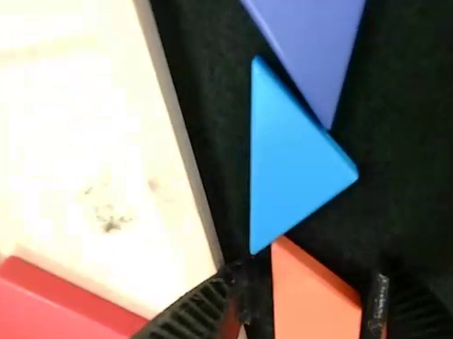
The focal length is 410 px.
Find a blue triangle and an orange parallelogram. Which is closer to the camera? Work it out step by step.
Blue triangle: at (287, 173), depth ≈ 9.5 cm
Orange parallelogram: at (316, 337), depth ≈ 12.6 cm
Depths: 9.5 < 12.6
Answer: blue triangle
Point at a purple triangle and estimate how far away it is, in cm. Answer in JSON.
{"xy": [310, 37], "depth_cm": 8.0}
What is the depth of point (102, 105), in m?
0.093
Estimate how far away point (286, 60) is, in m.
0.082
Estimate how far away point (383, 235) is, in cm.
11.3
